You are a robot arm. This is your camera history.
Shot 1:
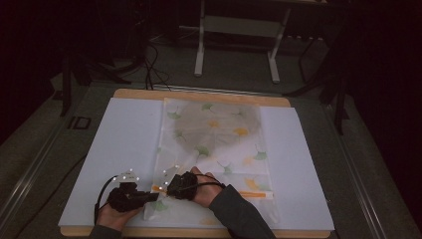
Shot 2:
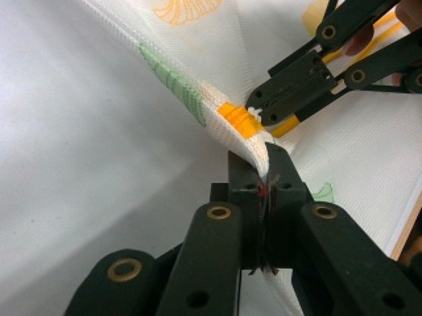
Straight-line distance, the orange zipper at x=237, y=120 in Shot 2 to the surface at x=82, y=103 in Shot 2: 7.2 cm.
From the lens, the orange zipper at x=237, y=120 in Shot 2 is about 10.0 cm away.
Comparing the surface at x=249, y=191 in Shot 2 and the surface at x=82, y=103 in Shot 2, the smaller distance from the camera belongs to the surface at x=249, y=191 in Shot 2.
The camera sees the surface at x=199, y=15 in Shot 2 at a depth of 16.9 cm.
